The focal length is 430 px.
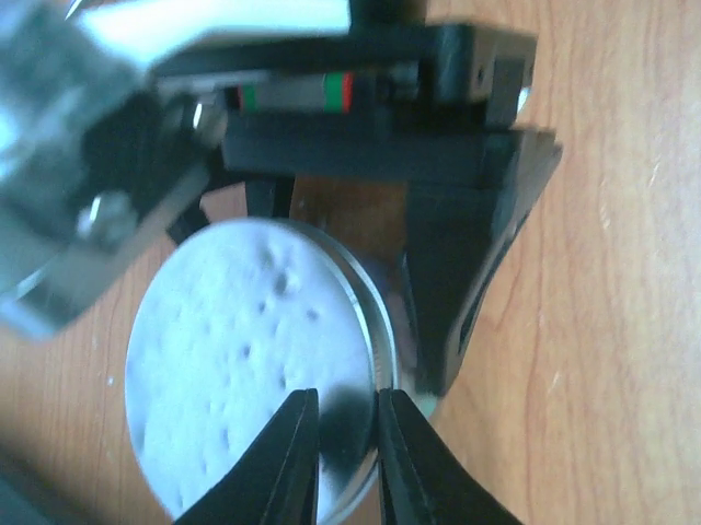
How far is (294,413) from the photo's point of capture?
7.9 centimetres

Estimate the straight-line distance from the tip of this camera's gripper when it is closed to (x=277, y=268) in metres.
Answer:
0.040

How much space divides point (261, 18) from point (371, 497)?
0.155 m

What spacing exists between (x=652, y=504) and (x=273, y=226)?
0.133 metres

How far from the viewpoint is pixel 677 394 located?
0.122m

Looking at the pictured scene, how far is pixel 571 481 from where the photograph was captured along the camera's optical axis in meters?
0.131

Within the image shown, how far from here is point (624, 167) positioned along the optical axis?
13.5cm

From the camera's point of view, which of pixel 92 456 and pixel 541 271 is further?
pixel 92 456

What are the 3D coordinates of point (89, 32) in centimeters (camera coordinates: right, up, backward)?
(-3.0, 2.7, -4.9)

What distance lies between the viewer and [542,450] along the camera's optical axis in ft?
0.443

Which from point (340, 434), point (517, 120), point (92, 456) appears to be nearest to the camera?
point (340, 434)

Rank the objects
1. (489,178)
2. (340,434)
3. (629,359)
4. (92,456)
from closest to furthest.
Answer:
(489,178) < (340,434) < (629,359) < (92,456)

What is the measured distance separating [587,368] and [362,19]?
11.9cm

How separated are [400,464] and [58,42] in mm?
70

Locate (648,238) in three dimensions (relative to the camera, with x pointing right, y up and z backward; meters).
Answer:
(0.093, 0.008, -0.130)

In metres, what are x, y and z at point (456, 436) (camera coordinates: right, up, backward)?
(0.038, -0.059, -0.147)

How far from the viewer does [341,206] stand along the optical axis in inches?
6.96

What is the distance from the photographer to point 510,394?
14.1cm

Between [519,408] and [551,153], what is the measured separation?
81 mm

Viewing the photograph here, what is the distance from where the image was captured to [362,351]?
3.75 inches

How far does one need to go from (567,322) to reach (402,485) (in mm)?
98

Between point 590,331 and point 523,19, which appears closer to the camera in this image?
point 590,331

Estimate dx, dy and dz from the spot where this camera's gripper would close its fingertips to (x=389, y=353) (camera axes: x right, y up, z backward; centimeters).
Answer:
(0.9, 1.4, -0.3)

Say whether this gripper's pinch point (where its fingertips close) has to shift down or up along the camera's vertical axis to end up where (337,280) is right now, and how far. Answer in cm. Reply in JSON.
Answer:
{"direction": "up", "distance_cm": 3.1}

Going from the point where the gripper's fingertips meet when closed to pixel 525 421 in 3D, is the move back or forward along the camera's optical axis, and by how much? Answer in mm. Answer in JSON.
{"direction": "forward", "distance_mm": 43}

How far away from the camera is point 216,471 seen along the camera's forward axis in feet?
0.349

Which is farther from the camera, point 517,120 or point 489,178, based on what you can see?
point 517,120
